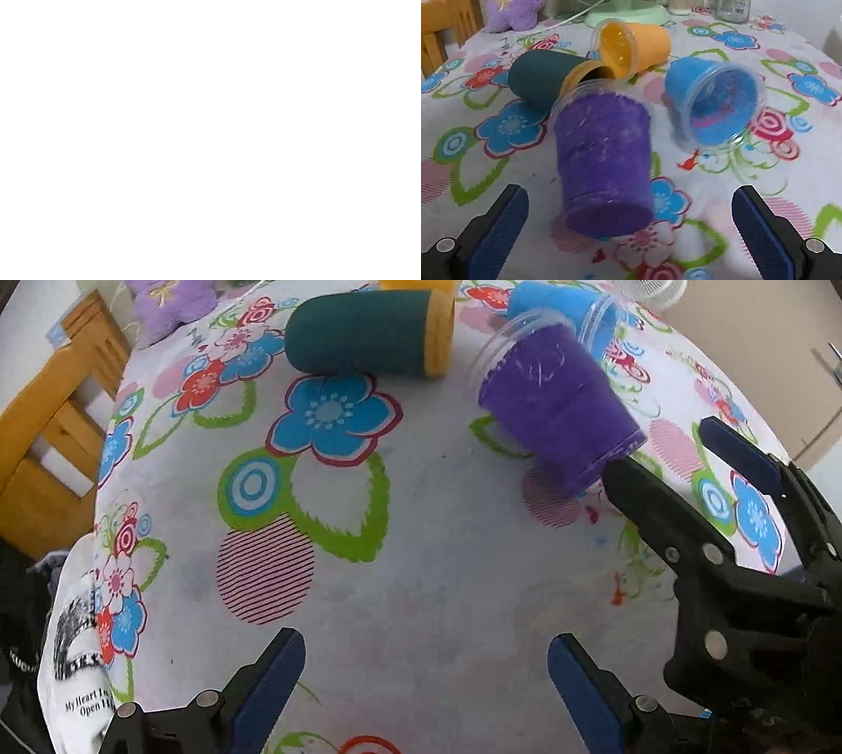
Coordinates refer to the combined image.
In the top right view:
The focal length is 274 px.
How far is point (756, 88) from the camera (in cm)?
21.0
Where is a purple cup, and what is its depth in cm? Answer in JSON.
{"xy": [603, 156], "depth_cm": 14.6}
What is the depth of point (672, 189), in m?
0.195
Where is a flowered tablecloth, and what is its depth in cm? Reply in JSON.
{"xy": [832, 187], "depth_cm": 17.7}
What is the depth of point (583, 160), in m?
0.146
